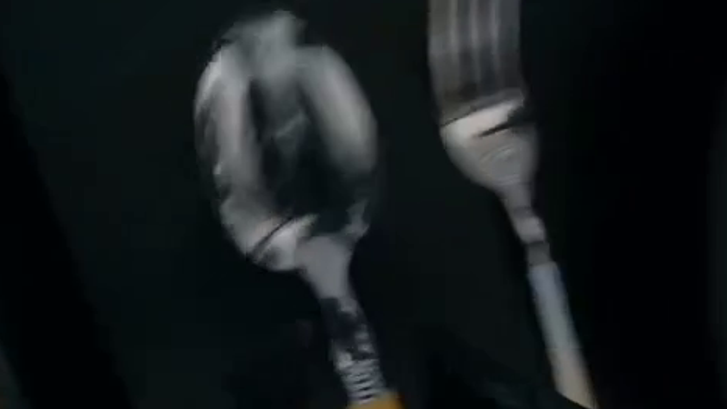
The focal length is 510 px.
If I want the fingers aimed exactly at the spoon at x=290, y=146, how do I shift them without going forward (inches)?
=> Left: 0.7 inches and up: 1.5 inches
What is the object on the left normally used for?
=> Scooping up food or stirring
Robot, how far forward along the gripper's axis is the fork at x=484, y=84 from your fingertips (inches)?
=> About 1.8 inches
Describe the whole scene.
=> A spoon and a fork lie side by side against a very dark background, with the spoon on the left and the fork on the right. The picture is blurry, and the lower ends of both handles are near or past the bottom edge.
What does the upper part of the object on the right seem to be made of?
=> It seems to be made of shiny metal.
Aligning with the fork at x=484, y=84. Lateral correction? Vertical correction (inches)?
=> Right: 1.3 inches and up: 2.1 inches
